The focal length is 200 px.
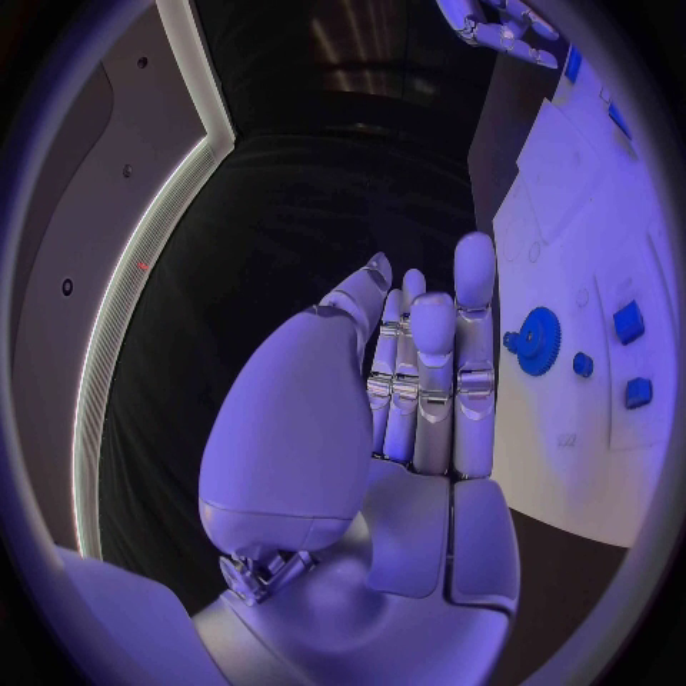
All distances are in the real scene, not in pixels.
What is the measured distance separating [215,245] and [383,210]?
818 millimetres

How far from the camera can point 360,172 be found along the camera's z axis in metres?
0.824

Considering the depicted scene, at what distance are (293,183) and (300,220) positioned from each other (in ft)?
0.768

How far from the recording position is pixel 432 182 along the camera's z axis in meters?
0.796

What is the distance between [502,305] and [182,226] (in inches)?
59.50

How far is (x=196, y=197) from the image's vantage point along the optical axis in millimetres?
918

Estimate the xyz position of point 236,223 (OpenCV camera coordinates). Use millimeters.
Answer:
(-545, -481, 810)

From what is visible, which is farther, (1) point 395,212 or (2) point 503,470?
(1) point 395,212

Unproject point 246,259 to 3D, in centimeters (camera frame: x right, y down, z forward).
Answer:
(-43.2, -29.6, 75.2)

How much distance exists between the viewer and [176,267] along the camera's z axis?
2.600 feet

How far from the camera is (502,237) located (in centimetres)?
26.7

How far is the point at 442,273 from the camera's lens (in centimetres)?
68.4

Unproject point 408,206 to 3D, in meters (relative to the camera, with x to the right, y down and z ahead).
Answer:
(0.276, -0.492, 0.762)

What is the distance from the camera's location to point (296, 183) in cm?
83.3

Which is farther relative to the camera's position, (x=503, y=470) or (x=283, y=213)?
(x=283, y=213)

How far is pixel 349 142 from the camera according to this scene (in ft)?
2.923

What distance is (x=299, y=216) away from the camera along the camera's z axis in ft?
2.563

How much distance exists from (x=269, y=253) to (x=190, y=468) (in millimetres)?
777

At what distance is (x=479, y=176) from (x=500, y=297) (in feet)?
1.147

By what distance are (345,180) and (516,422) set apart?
97.7 cm

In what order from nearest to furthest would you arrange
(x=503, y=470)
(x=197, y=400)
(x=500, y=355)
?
(x=503, y=470) < (x=500, y=355) < (x=197, y=400)

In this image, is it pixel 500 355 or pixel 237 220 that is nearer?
pixel 500 355

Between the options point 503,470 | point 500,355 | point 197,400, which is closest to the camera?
point 503,470
